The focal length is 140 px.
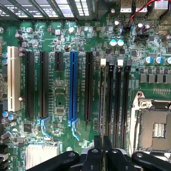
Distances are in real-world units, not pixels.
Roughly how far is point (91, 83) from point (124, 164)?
0.118m

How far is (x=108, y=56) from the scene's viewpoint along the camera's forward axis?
0.595 ft

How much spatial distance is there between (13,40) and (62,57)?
7.4 centimetres

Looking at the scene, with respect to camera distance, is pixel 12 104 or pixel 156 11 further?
pixel 12 104

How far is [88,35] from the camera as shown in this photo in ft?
0.616

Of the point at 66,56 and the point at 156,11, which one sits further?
the point at 66,56

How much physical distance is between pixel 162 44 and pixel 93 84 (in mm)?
104

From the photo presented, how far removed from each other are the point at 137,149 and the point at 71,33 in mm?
181

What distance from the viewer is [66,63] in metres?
0.193

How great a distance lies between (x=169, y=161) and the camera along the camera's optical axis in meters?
0.179

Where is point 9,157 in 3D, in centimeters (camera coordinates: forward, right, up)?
(21.0, -11.3, -10.8)

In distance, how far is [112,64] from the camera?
167mm

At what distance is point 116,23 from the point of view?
17.1 centimetres

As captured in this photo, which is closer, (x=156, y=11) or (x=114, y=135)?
(x=156, y=11)

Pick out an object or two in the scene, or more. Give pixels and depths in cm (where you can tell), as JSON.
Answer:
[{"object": "finned heatsink", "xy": [42, 155], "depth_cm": 19.5}, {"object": "twisted red-and-black wire", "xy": [147, 6]}, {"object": "square processor socket", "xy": [158, 128], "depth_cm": 18.3}]

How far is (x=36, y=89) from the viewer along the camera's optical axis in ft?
0.652

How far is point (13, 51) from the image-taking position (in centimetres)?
18.4

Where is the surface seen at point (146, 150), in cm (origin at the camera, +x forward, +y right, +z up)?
(18.5, 8.2, -8.8)
